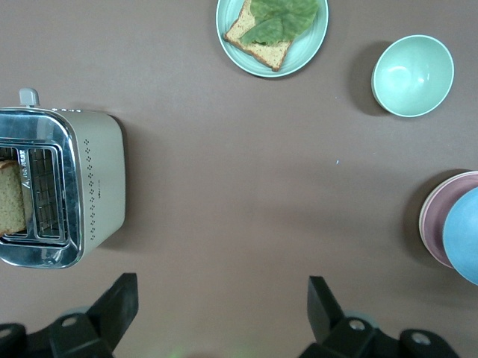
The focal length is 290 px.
the toaster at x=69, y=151 L/R of the gripper = Left
Own-frame vertical gripper shift toward the toaster = Up
lens-to-toaster distance = 42 centimeters
